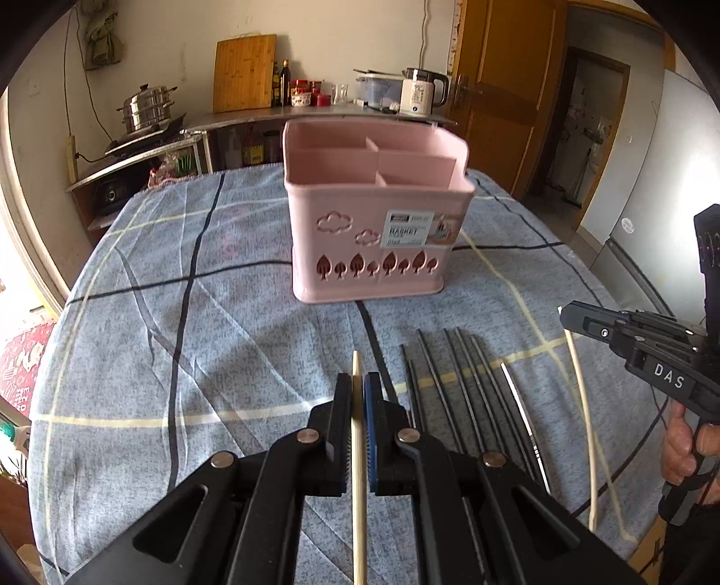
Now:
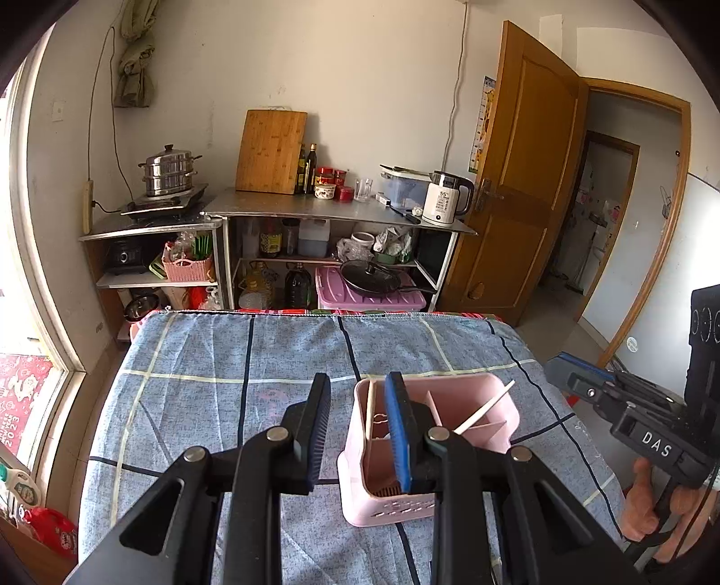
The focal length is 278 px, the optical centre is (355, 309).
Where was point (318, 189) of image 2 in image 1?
[294, 98]
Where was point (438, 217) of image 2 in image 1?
[414, 109]
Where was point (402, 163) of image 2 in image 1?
[377, 68]
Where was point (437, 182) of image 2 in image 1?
[410, 77]
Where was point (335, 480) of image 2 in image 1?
[288, 262]
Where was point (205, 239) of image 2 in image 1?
[188, 158]
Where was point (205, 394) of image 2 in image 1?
[174, 226]
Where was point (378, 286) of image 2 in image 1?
hidden
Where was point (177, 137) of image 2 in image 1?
[151, 80]
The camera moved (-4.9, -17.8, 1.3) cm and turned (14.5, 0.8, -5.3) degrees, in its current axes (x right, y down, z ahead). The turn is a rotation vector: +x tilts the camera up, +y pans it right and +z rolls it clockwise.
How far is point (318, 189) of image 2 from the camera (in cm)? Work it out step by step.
In image 1: (294, 98)
Lens distortion: too large to triangulate
Depth ≈ 124.4 cm
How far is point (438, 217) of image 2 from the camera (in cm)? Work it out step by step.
In image 1: (414, 109)
Lens distortion: too large to triangulate
Depth ≈ 114.6 cm
